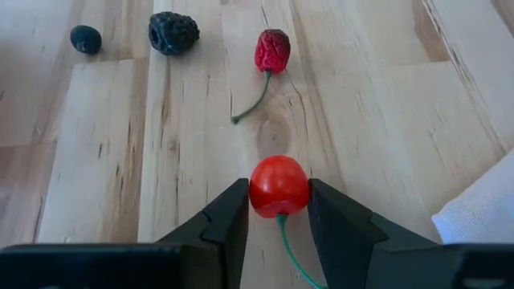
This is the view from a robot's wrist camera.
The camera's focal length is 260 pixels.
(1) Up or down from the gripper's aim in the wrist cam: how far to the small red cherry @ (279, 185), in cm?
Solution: up: 1.0 centimetres
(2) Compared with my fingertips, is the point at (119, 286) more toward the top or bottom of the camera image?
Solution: bottom
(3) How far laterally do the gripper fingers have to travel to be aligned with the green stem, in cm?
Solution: right: 0.4 centimetres
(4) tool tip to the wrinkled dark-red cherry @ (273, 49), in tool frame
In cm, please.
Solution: left: 0.3 centimetres, then up: 5.7 centimetres, then forward: 4.5 centimetres
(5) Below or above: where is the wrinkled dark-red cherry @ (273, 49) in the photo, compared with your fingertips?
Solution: above
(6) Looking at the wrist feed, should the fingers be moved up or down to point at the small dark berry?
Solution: up
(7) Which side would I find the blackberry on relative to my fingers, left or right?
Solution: left
